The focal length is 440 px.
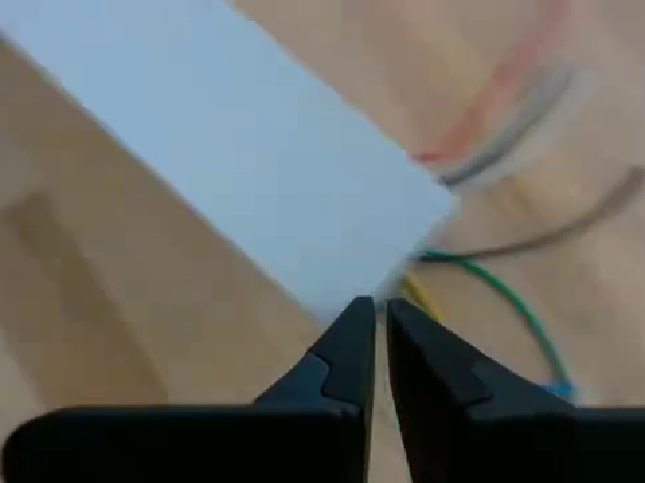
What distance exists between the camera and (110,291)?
17.2 centimetres

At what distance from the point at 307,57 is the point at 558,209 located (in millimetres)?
116

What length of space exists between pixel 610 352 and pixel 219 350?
148mm

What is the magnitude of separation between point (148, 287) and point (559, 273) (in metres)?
0.158

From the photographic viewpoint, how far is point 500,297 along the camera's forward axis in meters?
0.162

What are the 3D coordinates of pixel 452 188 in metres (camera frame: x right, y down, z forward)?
(0.050, -0.021, 0.167)

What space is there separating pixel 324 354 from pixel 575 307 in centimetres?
13.0

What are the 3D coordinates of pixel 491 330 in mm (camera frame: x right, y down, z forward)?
(64, 34, 161)

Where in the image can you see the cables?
(501, 290)

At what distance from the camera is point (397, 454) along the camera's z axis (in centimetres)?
16.0

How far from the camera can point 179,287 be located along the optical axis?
0.170 m

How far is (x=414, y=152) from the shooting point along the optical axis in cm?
16.9

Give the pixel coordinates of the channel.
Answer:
(247, 175)

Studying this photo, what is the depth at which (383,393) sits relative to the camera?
0.162m

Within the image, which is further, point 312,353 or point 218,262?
point 218,262

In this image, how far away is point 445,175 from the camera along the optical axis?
16.8cm

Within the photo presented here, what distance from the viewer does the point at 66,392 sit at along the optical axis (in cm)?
17.0

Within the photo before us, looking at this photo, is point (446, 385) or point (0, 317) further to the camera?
point (0, 317)

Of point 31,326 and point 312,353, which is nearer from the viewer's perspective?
point 312,353
